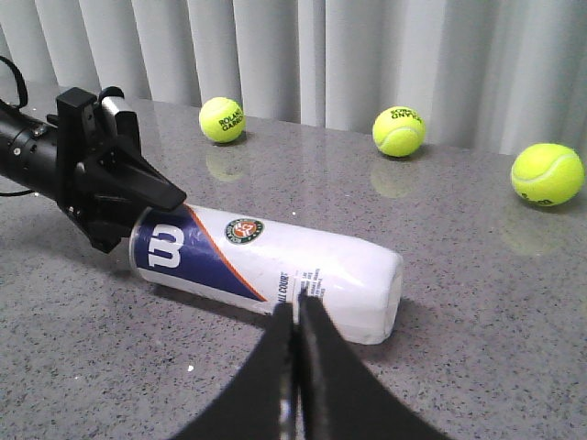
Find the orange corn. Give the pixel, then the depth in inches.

I can't find the orange corn in this picture.

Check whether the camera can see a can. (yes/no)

Yes

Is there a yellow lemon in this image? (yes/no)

No

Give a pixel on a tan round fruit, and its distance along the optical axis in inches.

I don't see the tan round fruit anywhere in the frame.

